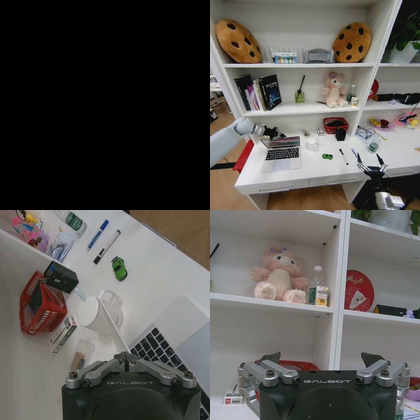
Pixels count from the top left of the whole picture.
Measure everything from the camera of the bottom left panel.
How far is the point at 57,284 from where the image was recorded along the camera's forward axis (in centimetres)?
71.6

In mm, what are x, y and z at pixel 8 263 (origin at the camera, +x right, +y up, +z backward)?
(-400, 216, -746)

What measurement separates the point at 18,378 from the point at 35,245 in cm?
77.9

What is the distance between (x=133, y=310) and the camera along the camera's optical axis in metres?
0.47

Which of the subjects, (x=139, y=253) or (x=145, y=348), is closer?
(x=145, y=348)

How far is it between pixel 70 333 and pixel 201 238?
46.44 inches

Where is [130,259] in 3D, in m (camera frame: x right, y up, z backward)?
(0.080, 0.173, -0.535)

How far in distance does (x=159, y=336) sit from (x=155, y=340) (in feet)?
0.05

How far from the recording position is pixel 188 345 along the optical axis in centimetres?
33.0

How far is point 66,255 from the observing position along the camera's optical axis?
2.995ft

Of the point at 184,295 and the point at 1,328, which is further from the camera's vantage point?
the point at 1,328

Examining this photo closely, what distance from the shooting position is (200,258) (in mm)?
1162

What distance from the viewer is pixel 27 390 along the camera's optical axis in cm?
53.6

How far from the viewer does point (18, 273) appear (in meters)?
0.79

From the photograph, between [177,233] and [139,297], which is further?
[177,233]

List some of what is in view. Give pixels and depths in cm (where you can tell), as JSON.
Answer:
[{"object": "black box", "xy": [61, 276], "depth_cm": 69.3}, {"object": "laptop lid", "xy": [114, 324]}]

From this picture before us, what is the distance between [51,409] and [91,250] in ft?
1.98

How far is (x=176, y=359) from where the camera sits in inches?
13.32
